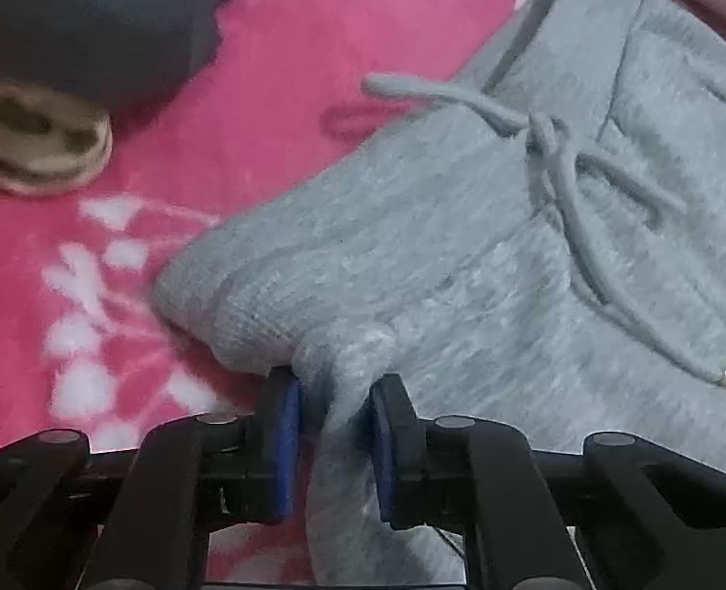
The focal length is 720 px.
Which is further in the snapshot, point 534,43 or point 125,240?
point 534,43

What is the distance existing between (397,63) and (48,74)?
6.76 inches

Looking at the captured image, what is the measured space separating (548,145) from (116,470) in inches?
7.74

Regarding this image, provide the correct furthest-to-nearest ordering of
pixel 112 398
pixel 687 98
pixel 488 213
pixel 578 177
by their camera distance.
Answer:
pixel 687 98 → pixel 578 177 → pixel 488 213 → pixel 112 398

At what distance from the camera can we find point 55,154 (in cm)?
17.5

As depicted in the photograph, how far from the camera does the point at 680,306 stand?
24.3 cm

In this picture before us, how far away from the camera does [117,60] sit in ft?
0.509

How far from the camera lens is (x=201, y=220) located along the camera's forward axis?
7.97 inches

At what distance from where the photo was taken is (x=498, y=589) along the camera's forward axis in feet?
0.222

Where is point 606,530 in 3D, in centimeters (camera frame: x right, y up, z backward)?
(3.1, -3.1, -8.7)

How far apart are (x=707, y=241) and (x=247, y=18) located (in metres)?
0.205

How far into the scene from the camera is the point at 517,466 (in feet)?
0.306

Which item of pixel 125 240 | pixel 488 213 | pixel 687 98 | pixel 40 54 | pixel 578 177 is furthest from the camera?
pixel 687 98

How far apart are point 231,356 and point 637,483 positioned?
0.336ft

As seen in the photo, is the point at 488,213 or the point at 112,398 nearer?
the point at 112,398

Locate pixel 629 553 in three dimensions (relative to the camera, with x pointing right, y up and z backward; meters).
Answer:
(0.032, -0.032, -0.079)

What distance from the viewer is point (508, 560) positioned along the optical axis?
7.2cm

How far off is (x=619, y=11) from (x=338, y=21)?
0.499 feet

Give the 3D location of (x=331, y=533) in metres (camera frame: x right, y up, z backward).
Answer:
(-0.006, -0.052, -0.151)

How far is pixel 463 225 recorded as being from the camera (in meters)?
0.208

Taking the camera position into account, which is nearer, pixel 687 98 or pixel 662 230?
pixel 662 230

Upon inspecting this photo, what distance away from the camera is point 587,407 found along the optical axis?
19.6 centimetres

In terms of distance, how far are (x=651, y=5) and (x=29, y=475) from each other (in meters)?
0.388
